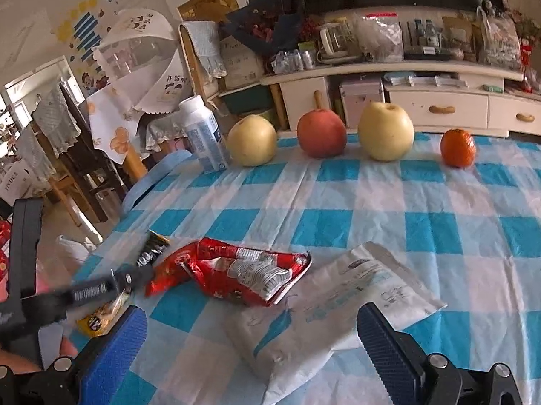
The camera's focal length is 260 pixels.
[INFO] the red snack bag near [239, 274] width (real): 5 centimetres
